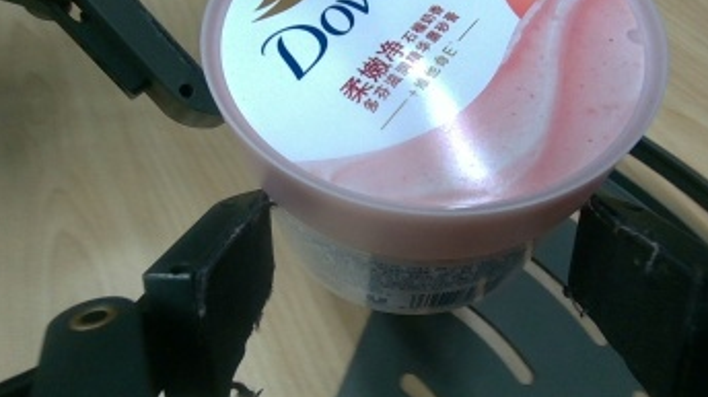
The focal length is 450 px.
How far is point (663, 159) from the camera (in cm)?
20.6
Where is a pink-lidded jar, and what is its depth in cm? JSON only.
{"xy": [437, 83], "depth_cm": 7.4}
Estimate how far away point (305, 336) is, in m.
0.200
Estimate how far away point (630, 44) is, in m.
0.077
